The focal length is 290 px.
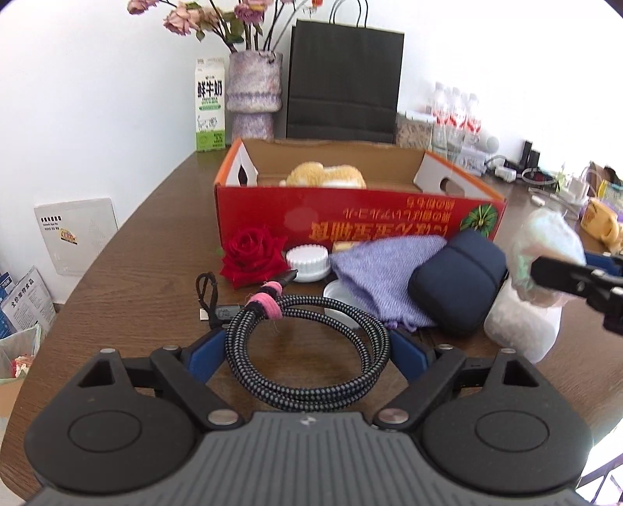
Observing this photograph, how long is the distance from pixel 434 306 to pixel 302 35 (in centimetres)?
62.1

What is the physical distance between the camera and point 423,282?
0.212 metres

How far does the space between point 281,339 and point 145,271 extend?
156mm

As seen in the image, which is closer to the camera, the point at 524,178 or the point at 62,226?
the point at 524,178

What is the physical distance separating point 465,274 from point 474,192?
18.8cm

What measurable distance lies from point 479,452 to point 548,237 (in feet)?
0.500

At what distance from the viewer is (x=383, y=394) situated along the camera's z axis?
0.167m

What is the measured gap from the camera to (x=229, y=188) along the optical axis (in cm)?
24.1

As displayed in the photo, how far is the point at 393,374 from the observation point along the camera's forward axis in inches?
7.05

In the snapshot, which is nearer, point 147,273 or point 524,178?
point 147,273

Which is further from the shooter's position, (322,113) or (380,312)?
(322,113)

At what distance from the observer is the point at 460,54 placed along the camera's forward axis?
1.955 feet

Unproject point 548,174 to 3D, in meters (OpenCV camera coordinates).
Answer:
(0.843, -0.305, 0.734)

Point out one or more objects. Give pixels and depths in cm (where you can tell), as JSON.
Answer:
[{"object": "white jar lid", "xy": [307, 262], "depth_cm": 24.2}, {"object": "navy case", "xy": [459, 282], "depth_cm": 21.3}, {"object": "coiled braided cable", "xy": [311, 350]}, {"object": "wooden table", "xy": [136, 253], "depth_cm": 27.5}, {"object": "purple cloth", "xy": [381, 276], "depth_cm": 22.8}]

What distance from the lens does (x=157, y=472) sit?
0.037 m

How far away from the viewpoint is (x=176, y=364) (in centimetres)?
8.2

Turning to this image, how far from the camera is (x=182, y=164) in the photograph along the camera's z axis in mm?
543

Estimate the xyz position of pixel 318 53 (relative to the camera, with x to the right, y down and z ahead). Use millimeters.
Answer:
(20, -460, 528)
